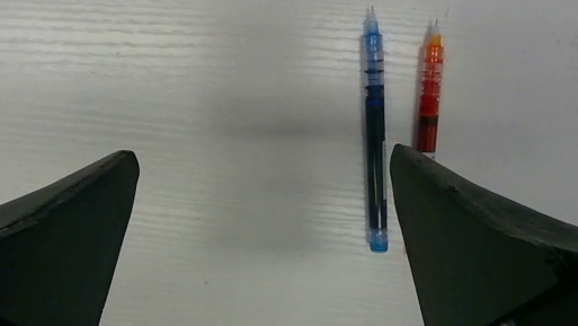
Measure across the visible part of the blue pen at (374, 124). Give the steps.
True size ≈ 12.4 cm
Edges: (372, 7), (378, 252)
Apparent size = sqrt((378 - 372)^2 + (252 - 7)^2) = 245 px
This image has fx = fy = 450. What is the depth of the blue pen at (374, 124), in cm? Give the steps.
Distance = focal length * true size / apparent size = 450 * 12.4 / 245 = 22.8 cm
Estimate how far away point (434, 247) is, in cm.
10.9
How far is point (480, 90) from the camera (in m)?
0.222
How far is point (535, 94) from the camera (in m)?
0.222
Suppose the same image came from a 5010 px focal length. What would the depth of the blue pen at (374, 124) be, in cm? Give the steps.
Distance = focal length * true size / apparent size = 5010 * 12.4 / 245 = 253.6 cm
